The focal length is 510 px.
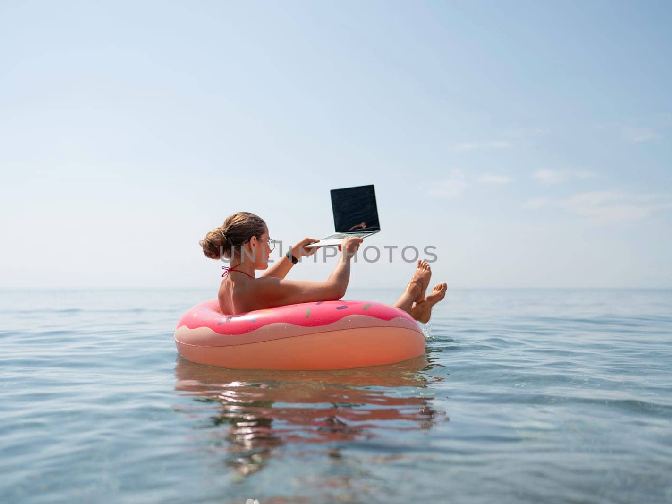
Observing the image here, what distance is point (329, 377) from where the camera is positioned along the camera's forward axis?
4249mm

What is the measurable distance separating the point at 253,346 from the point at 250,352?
7 centimetres

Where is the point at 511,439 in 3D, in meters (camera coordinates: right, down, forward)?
(0.91, 0.98, 2.68)

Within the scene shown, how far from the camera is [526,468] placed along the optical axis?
89.5 inches

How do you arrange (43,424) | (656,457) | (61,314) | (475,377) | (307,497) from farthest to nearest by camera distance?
(61,314)
(475,377)
(43,424)
(656,457)
(307,497)

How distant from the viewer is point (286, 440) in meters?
2.59

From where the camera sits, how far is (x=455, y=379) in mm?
4272

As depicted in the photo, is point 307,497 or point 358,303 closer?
point 307,497

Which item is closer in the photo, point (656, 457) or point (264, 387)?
point (656, 457)

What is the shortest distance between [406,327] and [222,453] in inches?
104

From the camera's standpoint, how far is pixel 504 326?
9786 mm

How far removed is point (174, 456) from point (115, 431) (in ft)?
2.17

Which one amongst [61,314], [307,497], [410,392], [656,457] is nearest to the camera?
[307,497]

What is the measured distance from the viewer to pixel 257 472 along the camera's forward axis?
7.16 feet

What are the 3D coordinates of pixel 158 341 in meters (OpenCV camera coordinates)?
(-2.61, 1.32, 7.48)

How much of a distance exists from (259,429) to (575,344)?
18.3 feet

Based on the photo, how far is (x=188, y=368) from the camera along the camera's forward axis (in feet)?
16.1

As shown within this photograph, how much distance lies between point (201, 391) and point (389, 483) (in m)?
2.12

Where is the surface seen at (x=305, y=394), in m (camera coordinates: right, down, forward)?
(-0.22, 1.02, 3.64)

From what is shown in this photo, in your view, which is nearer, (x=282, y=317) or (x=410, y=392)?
(x=410, y=392)

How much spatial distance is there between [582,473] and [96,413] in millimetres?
2828

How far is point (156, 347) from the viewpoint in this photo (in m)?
6.70

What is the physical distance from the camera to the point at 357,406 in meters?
3.25
